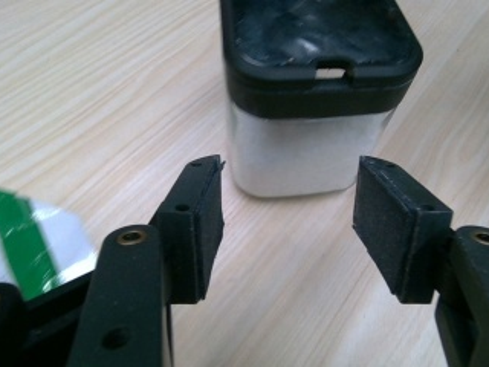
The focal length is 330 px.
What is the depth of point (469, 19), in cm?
29.3
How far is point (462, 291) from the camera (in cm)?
7.2
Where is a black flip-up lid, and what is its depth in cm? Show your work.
Pixel: (324, 55)
Endpoints: (225, 58), (420, 58)
Apparent span = 420 - 225 = 195 px
True span ≈ 7.3 cm
Depth = focal length · true span / apparent span = 330 · 7.3 / 195 = 12.4 cm
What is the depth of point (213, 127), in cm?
21.2
